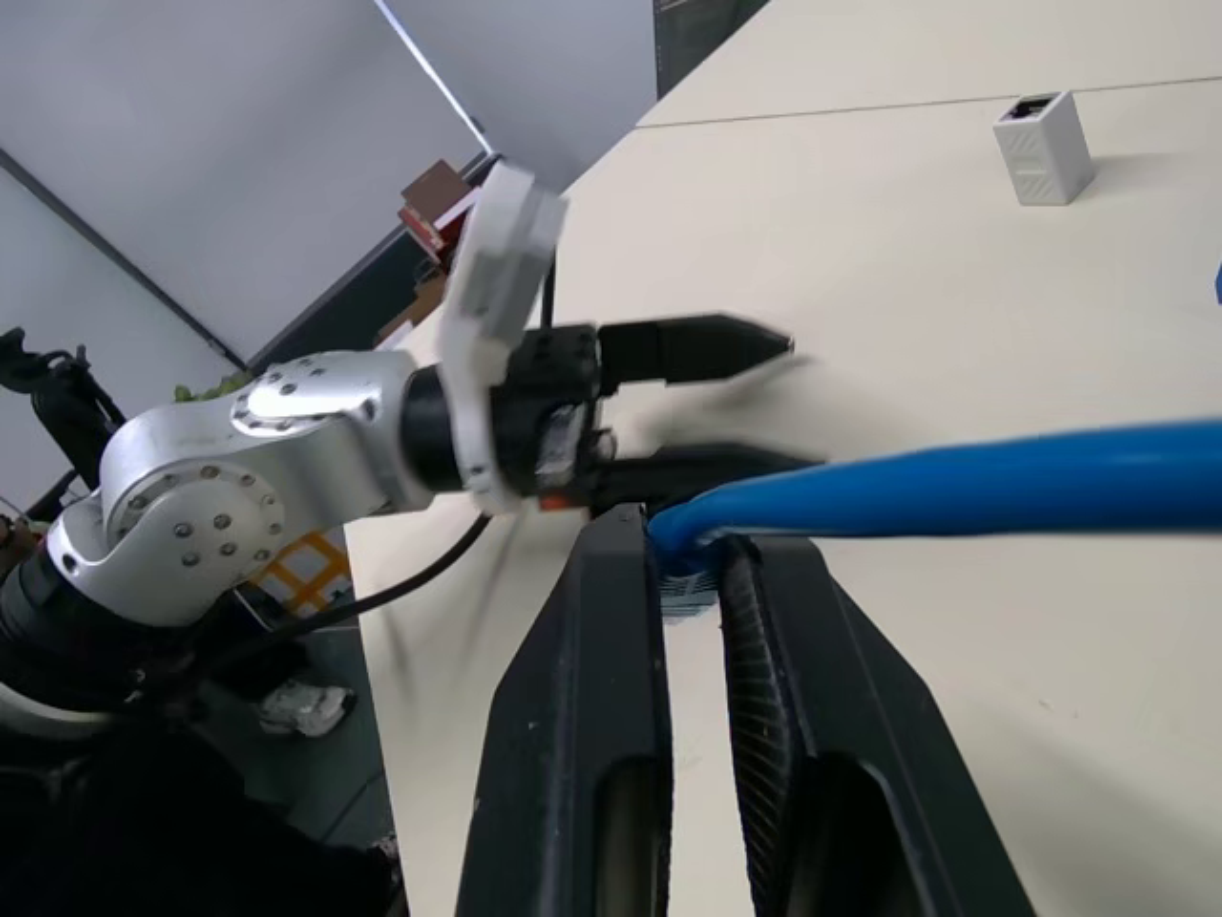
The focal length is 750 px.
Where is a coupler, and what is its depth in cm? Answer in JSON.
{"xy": [1045, 146], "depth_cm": 28.0}
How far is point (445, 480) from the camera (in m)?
0.28
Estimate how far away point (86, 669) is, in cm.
27.2
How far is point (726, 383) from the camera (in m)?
0.34
